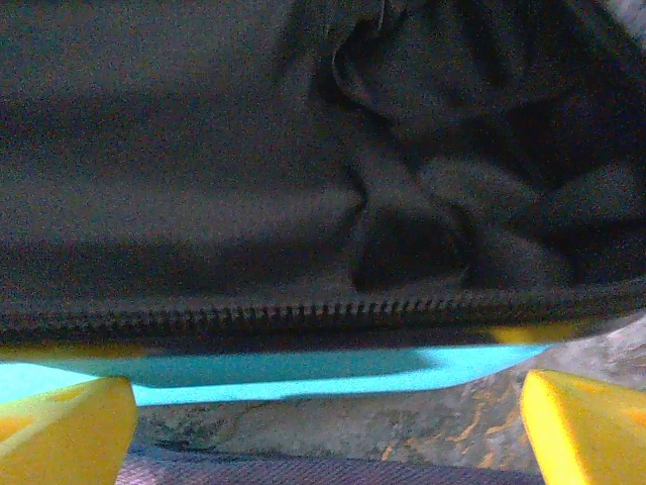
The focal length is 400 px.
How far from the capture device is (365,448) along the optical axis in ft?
0.473

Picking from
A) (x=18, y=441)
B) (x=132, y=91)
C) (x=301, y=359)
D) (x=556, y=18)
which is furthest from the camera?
(x=132, y=91)

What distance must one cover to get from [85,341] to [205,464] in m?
0.064

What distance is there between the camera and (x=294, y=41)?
19.9cm

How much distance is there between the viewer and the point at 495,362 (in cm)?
11.4

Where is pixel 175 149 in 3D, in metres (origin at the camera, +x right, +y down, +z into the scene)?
(-0.068, -0.043, 0.178)

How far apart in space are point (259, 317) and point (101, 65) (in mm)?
196

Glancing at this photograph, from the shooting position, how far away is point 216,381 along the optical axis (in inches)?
4.43

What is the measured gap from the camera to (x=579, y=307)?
0.079 metres

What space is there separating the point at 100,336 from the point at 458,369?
9.9 cm

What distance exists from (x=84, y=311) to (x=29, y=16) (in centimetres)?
23.5

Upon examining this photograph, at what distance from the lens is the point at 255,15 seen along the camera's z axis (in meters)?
0.207

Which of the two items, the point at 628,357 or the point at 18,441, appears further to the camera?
the point at 628,357

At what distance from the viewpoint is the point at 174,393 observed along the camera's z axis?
127 millimetres

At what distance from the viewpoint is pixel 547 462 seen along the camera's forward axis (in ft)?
0.280

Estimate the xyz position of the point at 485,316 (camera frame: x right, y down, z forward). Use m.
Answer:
(0.031, 0.014, 0.076)

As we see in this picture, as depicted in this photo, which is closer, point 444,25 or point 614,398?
point 614,398

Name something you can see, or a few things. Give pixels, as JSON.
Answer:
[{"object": "purple garment", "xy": [303, 473]}]
